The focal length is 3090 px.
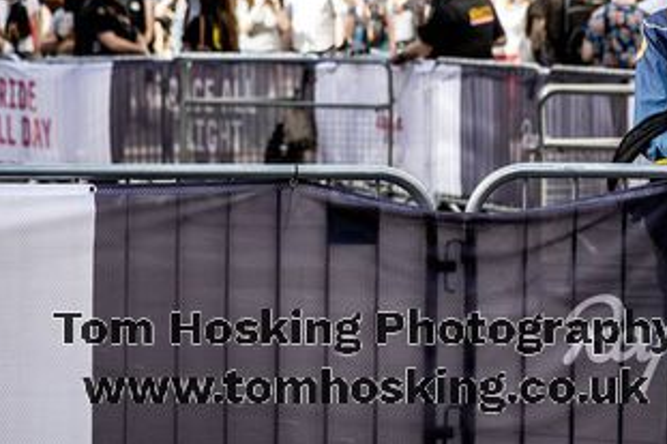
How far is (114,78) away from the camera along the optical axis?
20.5m

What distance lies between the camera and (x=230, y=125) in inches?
818

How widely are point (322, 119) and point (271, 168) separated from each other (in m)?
12.8

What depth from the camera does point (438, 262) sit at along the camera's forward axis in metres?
8.36

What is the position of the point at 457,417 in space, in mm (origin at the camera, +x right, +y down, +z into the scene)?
(340, 533, 8455)

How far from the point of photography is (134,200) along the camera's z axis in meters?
8.22

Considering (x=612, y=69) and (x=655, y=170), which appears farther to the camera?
(x=612, y=69)

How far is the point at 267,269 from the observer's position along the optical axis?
8.29m

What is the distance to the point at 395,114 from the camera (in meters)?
20.6

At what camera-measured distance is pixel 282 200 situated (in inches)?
326

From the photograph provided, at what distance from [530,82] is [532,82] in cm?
3

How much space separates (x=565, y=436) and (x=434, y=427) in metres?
0.36

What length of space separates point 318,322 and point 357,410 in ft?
0.87

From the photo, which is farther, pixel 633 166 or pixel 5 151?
pixel 5 151

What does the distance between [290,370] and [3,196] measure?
908mm

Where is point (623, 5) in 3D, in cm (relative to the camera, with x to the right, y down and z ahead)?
(188, -140, 2000)

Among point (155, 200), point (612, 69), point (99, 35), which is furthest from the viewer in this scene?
point (99, 35)

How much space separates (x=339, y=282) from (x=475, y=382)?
468 millimetres

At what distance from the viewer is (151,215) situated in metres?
8.23

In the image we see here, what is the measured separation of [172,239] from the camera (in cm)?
826

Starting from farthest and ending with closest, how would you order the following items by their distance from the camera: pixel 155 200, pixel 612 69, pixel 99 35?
pixel 99 35 → pixel 612 69 → pixel 155 200

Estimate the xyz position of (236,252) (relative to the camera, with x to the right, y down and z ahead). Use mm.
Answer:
(-258, 80, 8278)

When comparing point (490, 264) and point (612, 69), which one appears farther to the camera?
point (612, 69)
